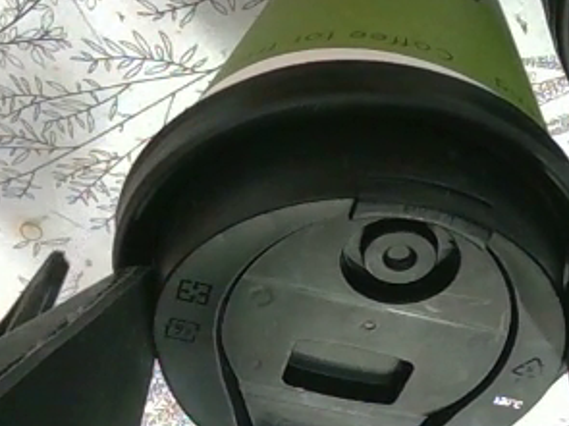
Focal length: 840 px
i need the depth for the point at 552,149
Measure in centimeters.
13.0 centimeters
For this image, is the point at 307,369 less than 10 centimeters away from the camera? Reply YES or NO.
NO
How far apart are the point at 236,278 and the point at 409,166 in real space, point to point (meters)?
0.034 meters
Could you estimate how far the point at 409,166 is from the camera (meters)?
0.122 meters
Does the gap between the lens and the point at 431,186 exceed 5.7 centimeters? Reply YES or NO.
YES
